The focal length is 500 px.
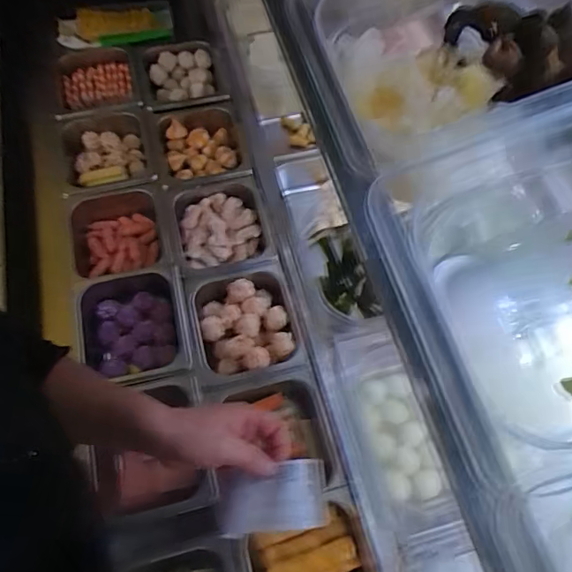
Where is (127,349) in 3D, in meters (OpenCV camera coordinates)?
(-0.243, 0.097, 0.762)

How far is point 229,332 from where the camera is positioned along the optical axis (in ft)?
2.477

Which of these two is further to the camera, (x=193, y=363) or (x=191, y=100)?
(x=191, y=100)

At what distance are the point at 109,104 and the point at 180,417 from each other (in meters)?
0.735

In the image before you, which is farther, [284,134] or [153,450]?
[284,134]

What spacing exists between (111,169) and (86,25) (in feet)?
1.268

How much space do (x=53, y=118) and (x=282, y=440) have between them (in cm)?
78.0

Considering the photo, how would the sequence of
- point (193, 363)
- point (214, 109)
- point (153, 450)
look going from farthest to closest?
point (214, 109) > point (193, 363) > point (153, 450)

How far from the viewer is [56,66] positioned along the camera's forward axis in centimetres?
101.2

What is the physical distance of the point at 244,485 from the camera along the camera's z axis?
0.443 metres

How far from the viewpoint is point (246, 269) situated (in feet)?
2.565

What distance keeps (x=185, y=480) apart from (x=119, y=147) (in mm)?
603

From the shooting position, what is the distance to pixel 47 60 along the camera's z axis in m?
1.035

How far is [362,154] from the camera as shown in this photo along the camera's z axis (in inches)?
11.18

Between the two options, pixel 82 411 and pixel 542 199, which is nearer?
pixel 542 199

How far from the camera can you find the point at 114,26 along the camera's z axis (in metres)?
1.046

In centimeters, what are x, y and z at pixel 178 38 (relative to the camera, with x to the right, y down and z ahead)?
(-22.7, -52.3, 105.1)

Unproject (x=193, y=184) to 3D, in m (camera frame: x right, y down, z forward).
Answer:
(-0.160, -0.177, 0.862)

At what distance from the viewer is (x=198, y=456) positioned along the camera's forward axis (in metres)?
0.421

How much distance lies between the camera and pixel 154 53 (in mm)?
1017

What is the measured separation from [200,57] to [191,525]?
86.3 cm

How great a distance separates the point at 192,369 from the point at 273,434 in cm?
28.7

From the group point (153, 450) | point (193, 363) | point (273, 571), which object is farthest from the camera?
point (193, 363)
